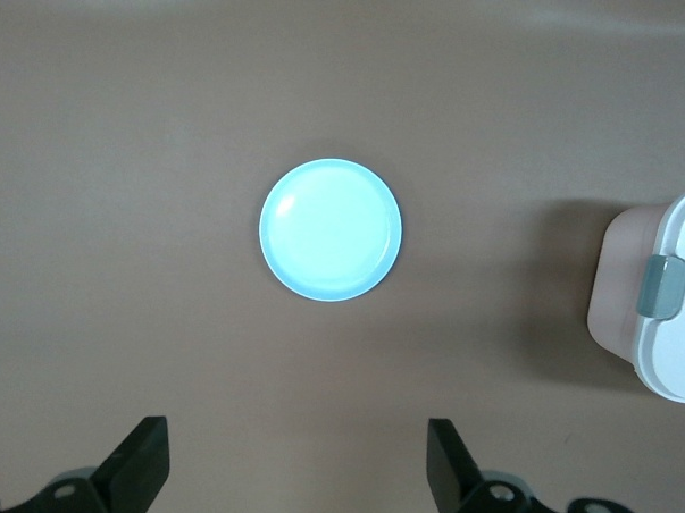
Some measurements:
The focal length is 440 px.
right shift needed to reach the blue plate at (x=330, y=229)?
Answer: yes
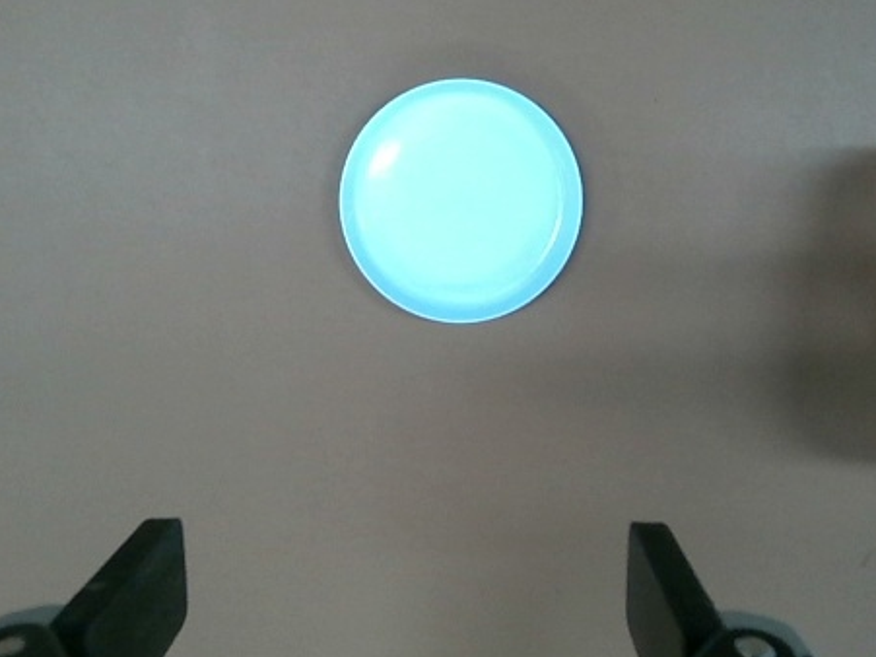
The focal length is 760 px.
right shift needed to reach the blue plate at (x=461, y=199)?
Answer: yes
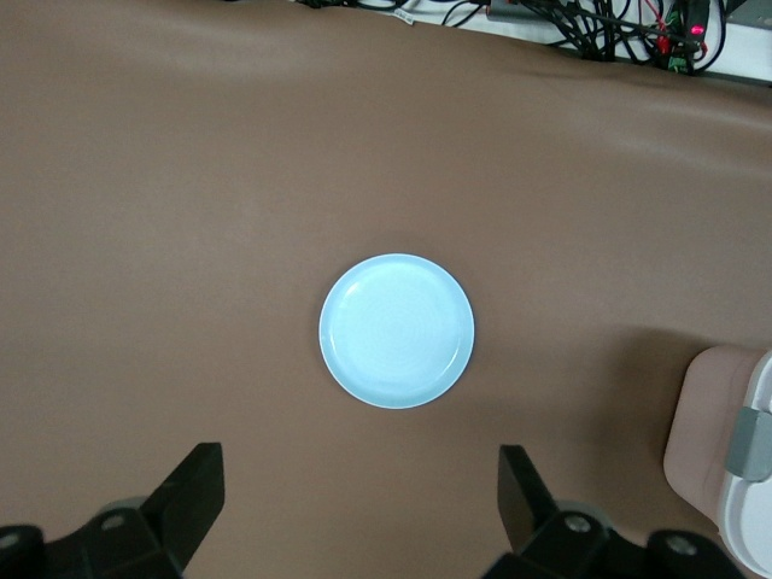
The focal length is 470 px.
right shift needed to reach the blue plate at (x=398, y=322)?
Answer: yes
